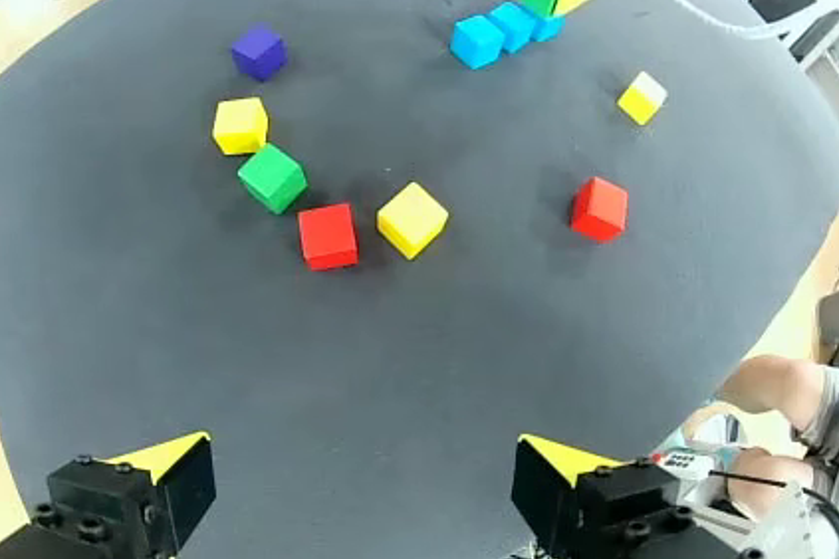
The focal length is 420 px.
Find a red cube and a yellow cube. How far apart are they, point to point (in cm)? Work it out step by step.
Red cube: pixel (328, 234), depth ≈ 24.0 cm
Yellow cube: pixel (411, 219), depth ≈ 24.0 cm
Gap across the image ≈ 4.9 cm
Depth gap = 24.0 - 24.0 = 0.0 cm
Total distance = √(gap across the image² + depth gap²) = √(4.9² + 0.0²) = 4.9 cm
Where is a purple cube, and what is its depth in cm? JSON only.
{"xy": [260, 50], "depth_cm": 27.6}
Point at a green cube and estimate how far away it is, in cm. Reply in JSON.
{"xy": [270, 175], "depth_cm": 25.0}
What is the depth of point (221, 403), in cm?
25.0
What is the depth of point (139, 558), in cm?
6.2
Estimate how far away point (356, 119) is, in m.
0.291
